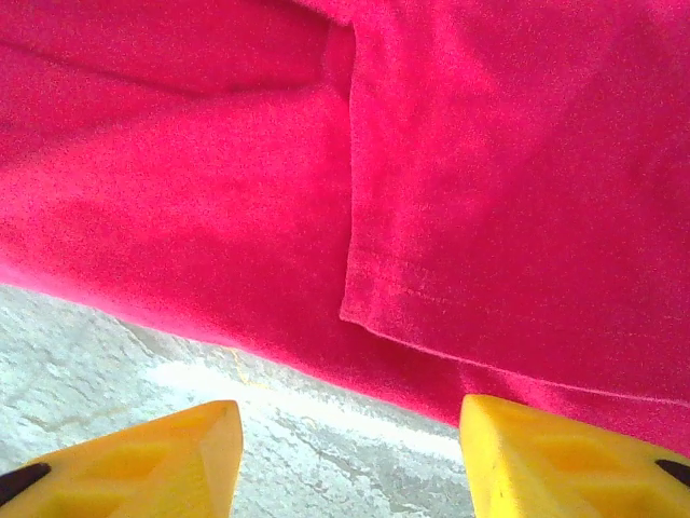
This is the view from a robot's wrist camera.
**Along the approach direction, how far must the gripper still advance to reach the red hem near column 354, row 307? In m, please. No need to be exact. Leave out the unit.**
0.06

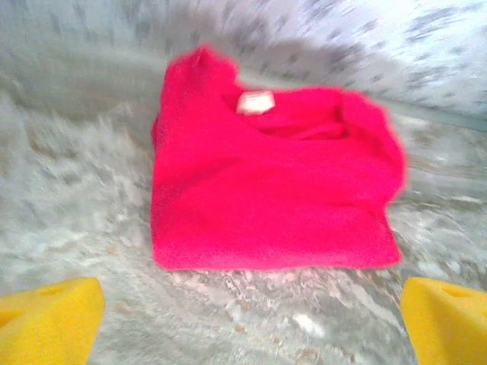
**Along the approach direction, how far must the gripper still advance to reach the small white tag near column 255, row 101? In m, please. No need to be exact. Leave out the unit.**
0.20

